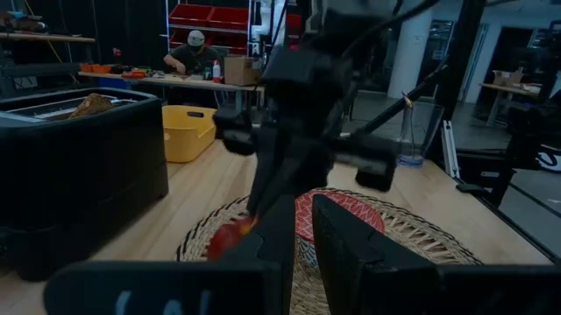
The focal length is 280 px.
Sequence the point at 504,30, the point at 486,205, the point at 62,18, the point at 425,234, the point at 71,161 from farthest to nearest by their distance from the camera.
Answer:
1. the point at 504,30
2. the point at 62,18
3. the point at 486,205
4. the point at 425,234
5. the point at 71,161

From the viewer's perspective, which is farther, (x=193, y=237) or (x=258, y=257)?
(x=193, y=237)

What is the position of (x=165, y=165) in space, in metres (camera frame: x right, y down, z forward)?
(-0.192, 0.008, 0.465)

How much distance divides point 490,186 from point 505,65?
5.927 meters

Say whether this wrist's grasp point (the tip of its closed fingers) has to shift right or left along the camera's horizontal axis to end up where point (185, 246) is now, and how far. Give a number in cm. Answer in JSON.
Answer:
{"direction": "left", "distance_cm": 13.2}

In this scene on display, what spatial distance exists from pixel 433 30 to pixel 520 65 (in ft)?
6.316

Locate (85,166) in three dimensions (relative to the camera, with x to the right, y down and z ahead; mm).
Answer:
(-215, 6, 306)

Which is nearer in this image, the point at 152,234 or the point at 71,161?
the point at 71,161

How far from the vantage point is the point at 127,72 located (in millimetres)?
3085

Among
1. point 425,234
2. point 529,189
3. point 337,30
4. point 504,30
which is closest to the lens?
point 337,30

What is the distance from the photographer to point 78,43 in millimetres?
3616

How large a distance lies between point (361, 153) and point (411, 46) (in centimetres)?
538.6

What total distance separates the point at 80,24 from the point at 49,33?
413 mm

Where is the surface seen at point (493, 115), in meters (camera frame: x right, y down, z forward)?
(3.969, -0.843, 5.265)

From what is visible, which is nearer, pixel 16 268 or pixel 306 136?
pixel 306 136

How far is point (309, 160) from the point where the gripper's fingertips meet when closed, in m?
0.142

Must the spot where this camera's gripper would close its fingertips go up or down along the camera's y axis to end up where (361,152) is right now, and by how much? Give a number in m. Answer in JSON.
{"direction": "up", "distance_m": 0.026}

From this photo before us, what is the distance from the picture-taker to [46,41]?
3398 mm

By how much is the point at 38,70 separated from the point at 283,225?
4271 millimetres

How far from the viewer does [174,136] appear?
0.574m

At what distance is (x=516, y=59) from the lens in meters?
5.103

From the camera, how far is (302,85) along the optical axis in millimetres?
231

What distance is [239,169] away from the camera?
0.607 meters

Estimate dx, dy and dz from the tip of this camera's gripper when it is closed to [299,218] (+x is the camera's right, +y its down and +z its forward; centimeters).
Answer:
(1.0, 4.8, 22.2)

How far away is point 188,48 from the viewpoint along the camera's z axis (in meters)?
3.329

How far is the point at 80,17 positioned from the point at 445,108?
15.798 feet

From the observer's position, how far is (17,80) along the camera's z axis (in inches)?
125.90
